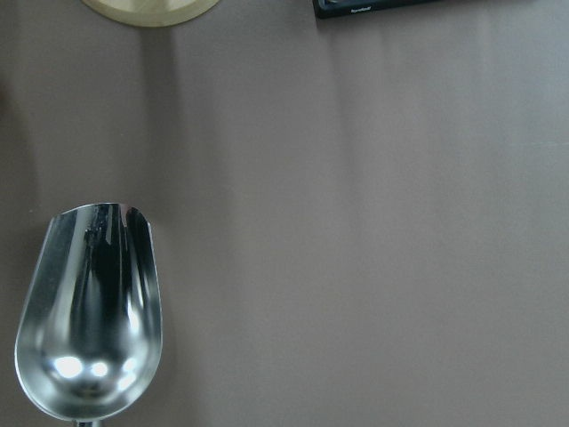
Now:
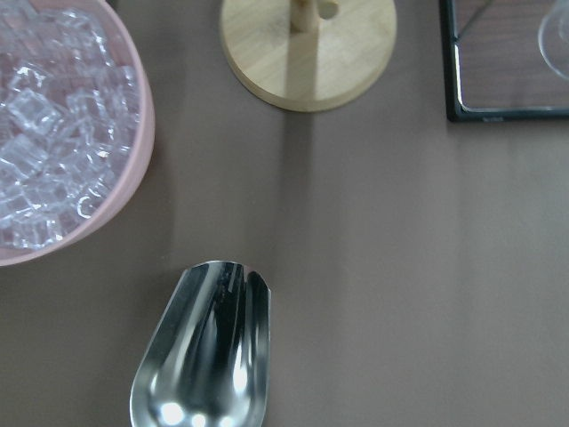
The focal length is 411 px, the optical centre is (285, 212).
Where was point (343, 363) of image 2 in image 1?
[246, 286]
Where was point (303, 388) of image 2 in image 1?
[209, 318]
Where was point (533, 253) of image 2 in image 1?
[418, 144]
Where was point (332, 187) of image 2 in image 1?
[205, 106]
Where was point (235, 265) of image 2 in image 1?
[110, 206]
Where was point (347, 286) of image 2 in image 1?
[237, 207]
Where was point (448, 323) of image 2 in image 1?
[344, 227]
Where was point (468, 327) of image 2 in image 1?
[364, 228]
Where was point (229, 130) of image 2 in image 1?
[79, 58]
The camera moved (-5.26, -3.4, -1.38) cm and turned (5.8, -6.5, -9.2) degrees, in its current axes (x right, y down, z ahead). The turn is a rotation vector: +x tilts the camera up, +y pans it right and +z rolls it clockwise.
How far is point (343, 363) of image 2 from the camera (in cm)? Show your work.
In image 1: (246, 286)
Lens distortion: small
Without the rotation = (246, 286) rotated by (-5.8, 6.5, 9.2) degrees = (277, 326)
Parallax in x = 277 - 343 = -66 px
Pixels from centre = 277 - 285 = -8 px
Depth = (focal length * move right - pixels from centre * move ahead) / parallax = (411 * (-5.26) - (-8) * (-1.38)) / (-66) = (-2161.86 - 11.04) / (-66) = -2172.9 / (-66) = 32.9 cm
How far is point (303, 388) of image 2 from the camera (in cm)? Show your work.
In image 1: (209, 318)
Lens distortion: small
Without the rotation = (209, 318) rotated by (-5.8, 6.5, 9.2) degrees = (235, 351)
Parallax in x = 235 - 303 = -68 px
Pixels from centre = 235 - 285 = -50 px
Depth = (focal length * move right - pixels from centre * move ahead) / parallax = (411 * (-5.26) - (-50) * (-1.38)) / (-68) = (-2161.86 - 69) / (-68) = -2230.86 / (-68) = 32.8 cm
